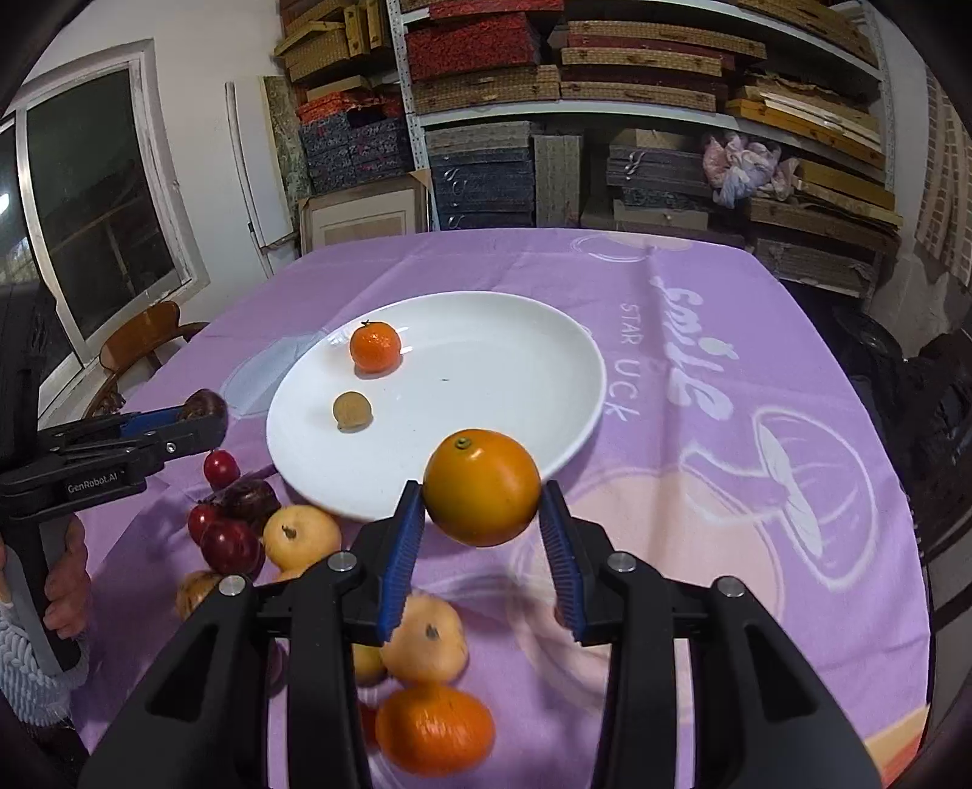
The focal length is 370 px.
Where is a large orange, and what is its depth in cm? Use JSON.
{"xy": [480, 486], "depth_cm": 10.9}
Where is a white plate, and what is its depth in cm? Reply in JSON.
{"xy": [487, 360], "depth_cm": 32.2}
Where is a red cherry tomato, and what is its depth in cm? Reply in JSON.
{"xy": [204, 513], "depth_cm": 19.7}
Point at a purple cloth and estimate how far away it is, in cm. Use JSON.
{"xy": [734, 453], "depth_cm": 21.8}
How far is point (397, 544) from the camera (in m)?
0.087
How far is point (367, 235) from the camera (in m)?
1.364
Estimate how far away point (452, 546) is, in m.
0.201
